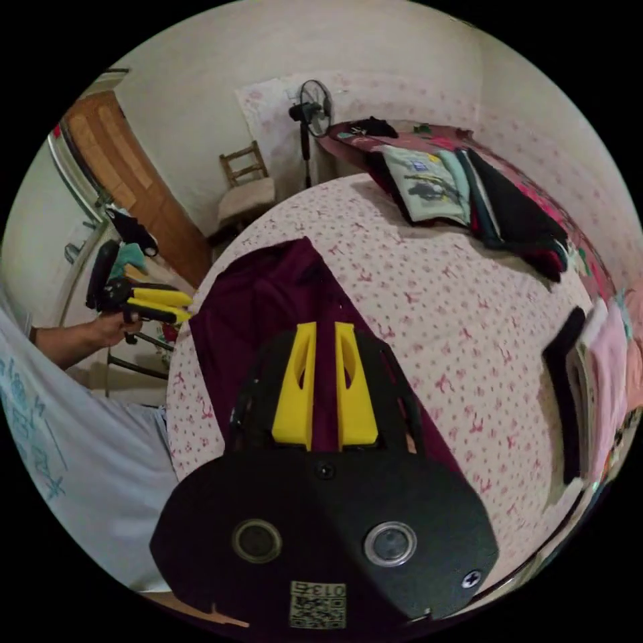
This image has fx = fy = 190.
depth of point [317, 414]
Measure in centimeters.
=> 24.8
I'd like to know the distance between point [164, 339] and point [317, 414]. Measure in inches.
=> 31.6
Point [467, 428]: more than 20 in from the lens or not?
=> nope
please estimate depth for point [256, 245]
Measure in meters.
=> 0.446
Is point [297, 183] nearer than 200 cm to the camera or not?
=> yep
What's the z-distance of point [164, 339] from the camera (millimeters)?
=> 650
